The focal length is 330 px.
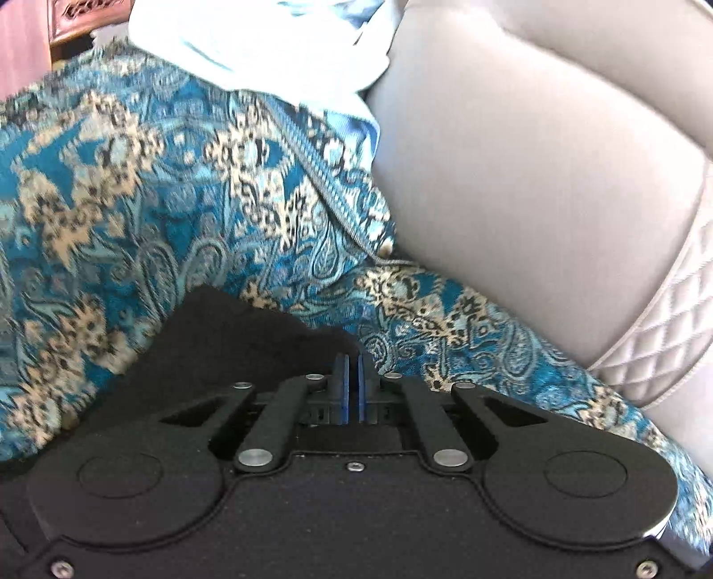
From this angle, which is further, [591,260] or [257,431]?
[591,260]

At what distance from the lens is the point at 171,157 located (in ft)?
0.63

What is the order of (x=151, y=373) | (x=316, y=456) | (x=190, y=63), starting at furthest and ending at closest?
1. (x=190, y=63)
2. (x=151, y=373)
3. (x=316, y=456)

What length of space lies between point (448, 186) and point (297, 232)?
0.13 meters

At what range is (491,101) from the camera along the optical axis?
226mm

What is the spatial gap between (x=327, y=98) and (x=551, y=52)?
208 mm

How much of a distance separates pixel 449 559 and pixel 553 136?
0.27m

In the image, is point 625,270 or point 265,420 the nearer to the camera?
point 265,420

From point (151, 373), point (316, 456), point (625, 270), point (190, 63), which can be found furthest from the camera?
point (190, 63)

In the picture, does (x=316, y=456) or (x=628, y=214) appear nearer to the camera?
(x=316, y=456)

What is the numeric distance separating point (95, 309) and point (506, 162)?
0.31m

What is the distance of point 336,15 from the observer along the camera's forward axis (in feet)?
0.97

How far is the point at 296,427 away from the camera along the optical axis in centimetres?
7.4

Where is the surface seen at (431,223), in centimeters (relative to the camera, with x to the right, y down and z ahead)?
(6.8, -5.2, 28.9)

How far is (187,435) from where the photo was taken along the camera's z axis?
2.47 inches

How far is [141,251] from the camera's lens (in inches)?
6.83

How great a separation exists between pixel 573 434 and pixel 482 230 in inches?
8.73

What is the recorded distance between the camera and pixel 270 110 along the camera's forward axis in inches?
9.48

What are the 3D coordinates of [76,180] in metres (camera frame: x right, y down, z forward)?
(-0.177, -0.065, 0.149)

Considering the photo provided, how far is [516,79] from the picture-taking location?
211mm

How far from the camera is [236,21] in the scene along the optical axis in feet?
0.77

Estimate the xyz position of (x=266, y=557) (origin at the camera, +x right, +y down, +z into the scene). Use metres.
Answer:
(-0.013, 0.040, 0.035)

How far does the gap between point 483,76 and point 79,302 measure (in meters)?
0.34
